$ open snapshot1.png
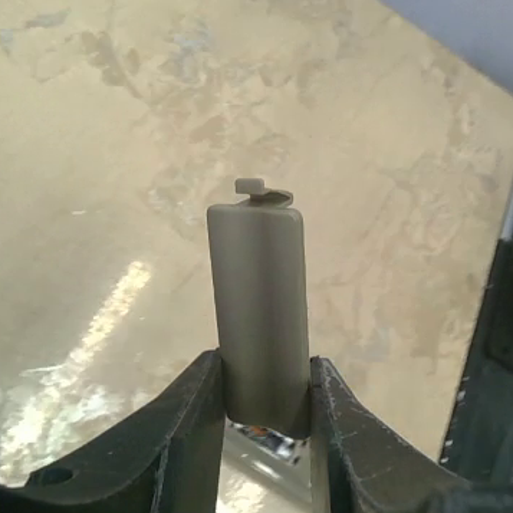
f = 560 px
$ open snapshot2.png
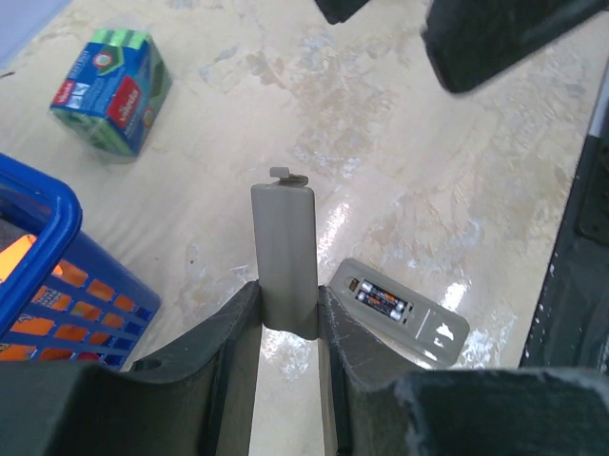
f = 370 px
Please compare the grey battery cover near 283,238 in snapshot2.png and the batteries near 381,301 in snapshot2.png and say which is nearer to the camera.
the grey battery cover
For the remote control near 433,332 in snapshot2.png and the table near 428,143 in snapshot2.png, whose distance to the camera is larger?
the table
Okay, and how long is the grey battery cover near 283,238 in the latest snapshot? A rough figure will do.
6 cm
